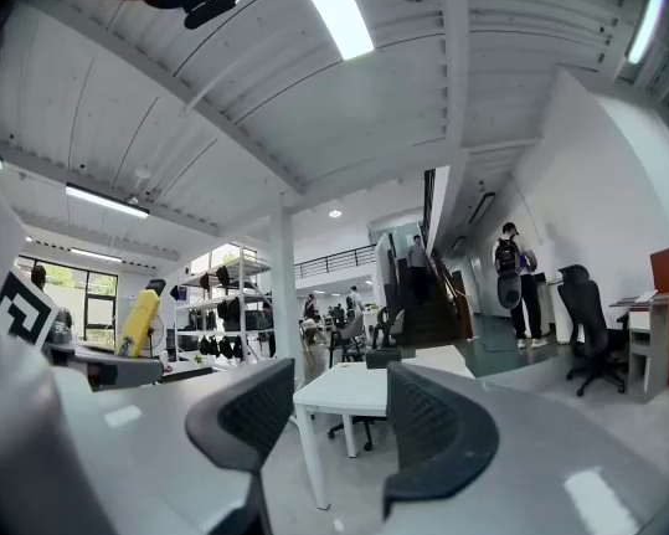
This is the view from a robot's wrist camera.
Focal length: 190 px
Pixel (504, 317) or pixel (328, 379), which one's closer?
pixel (328, 379)

How far would I have to move to get from the distant table @ (349, 392) to pixel (282, 196) in a straight line? Use centimeters. Number only. If it isn't there, say 'none'.
255

Using depth, how far is pixel (510, 329) from pixel (407, 135)? Use centimeters. Number only.
367

